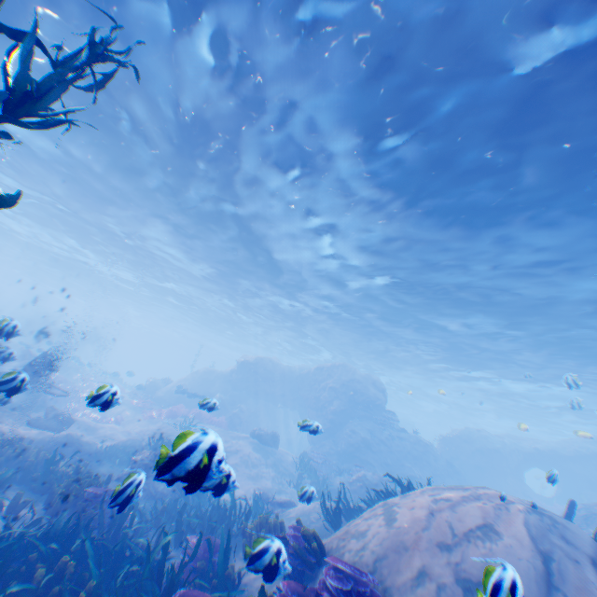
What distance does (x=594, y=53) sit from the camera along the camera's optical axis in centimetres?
644

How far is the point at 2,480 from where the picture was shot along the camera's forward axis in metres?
7.95

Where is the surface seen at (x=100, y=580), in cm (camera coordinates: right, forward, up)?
(-327, 493, -466)

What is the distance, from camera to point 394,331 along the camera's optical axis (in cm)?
2428

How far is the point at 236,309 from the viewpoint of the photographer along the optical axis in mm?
31531

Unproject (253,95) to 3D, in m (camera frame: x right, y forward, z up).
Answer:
(-1.45, 9.55, 6.49)

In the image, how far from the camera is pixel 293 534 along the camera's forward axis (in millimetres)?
6086

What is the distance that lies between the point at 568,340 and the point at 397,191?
15.1 m

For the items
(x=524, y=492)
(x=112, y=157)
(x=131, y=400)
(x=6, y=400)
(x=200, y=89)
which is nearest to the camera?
(x=6, y=400)

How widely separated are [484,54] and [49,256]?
4292 cm

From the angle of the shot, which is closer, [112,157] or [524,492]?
[112,157]

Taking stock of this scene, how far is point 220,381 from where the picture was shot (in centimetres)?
2808

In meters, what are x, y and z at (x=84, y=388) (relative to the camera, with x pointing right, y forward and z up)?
(-18.94, 26.41, -7.96)

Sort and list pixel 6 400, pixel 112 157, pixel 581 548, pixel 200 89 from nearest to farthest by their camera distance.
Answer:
pixel 581 548 < pixel 6 400 < pixel 200 89 < pixel 112 157

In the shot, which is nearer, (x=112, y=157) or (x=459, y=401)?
(x=112, y=157)

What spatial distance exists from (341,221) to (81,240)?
24531 mm

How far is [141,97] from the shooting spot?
10875mm

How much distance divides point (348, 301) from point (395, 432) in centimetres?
1189

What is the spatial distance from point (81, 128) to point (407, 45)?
13.8 meters

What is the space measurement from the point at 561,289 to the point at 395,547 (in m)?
14.2

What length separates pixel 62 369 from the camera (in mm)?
28938

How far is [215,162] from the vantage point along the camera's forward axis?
41.9 feet

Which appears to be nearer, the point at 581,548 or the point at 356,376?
the point at 581,548
